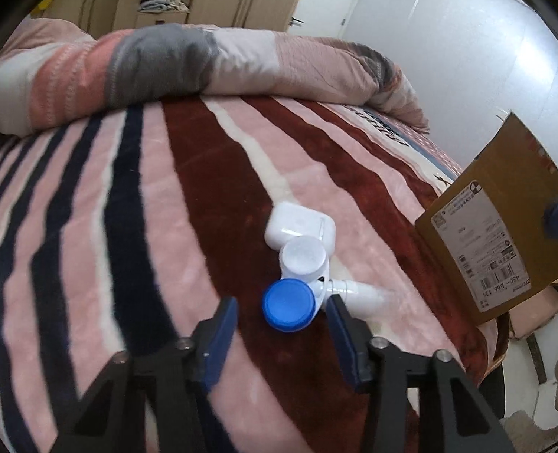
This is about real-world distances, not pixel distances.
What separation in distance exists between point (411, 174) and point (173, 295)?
36.3 centimetres

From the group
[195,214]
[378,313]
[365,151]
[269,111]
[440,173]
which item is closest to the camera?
[378,313]

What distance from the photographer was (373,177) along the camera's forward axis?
267 mm

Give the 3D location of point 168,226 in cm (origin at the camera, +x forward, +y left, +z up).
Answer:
(14.7, 7.7, 0.1)

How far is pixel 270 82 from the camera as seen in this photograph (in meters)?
0.394

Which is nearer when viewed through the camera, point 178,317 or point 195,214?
point 178,317

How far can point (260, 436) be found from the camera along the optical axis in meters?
0.078

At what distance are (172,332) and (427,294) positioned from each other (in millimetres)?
208

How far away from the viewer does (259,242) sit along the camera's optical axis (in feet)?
0.527

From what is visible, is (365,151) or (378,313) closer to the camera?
(378,313)

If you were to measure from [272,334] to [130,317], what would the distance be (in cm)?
8.3

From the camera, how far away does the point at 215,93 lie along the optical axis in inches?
14.43

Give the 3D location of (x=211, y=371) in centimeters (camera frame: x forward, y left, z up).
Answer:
(6.8, 2.5, -5.2)

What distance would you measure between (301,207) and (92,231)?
0.161 m

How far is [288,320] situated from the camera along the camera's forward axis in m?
0.115

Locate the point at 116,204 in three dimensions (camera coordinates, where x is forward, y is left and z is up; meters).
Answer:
(0.145, 0.127, 0.020)

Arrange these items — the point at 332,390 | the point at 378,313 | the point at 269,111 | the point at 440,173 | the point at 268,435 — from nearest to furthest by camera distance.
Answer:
the point at 268,435 < the point at 332,390 < the point at 378,313 < the point at 269,111 < the point at 440,173

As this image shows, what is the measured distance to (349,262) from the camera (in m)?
0.172

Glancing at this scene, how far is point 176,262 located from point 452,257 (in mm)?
261

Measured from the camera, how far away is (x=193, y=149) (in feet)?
0.718

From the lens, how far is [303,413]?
0.298 ft

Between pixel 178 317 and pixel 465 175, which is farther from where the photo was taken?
pixel 465 175

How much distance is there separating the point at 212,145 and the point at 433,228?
261mm
